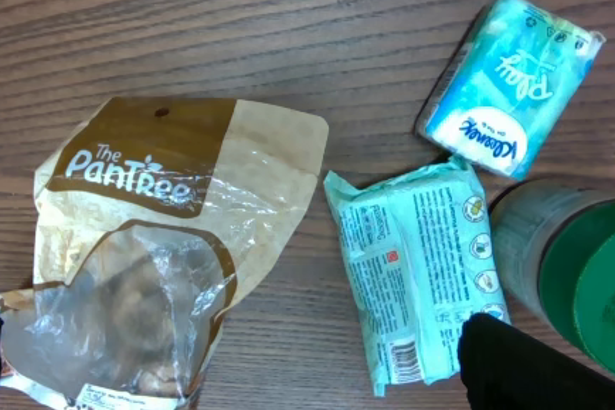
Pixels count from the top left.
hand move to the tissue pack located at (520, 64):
12.7cm to the right; 2.7cm up; 13.9cm forward
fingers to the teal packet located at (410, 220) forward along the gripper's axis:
11.9cm
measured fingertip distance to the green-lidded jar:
14.4cm
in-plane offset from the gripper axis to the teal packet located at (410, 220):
8.1cm to the right; 4.4cm down
